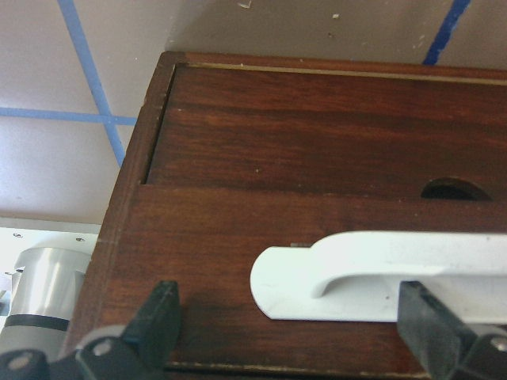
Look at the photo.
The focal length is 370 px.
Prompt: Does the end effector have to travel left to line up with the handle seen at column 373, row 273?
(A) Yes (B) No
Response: B

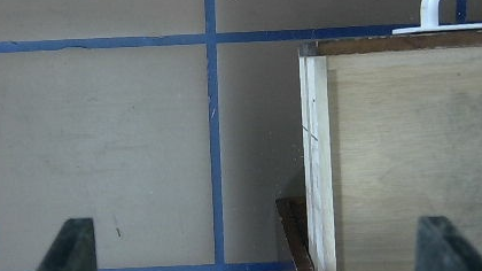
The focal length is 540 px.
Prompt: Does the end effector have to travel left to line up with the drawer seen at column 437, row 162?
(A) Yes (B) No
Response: B

